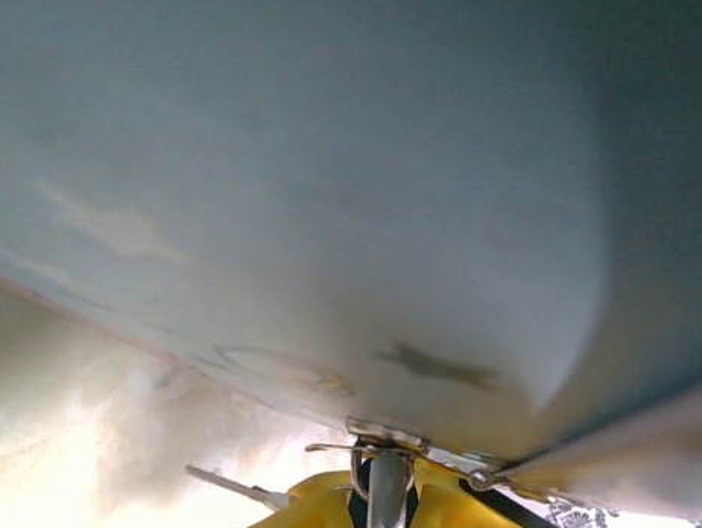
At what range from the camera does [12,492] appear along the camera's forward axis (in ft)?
0.34

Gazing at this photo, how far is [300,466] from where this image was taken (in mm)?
269

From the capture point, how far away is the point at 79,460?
119mm

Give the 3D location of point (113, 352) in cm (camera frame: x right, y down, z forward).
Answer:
(-4.6, 1.7, 11.7)

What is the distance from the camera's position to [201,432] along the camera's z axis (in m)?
0.17

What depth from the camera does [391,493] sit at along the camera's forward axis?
75 mm

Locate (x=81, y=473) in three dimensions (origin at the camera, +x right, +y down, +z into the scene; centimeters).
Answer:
(-5.5, 4.3, 12.1)

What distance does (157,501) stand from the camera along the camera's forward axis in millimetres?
155

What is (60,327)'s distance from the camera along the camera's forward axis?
0.10m

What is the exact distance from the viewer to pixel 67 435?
0.11 m

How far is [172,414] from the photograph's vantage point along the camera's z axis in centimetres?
14.7
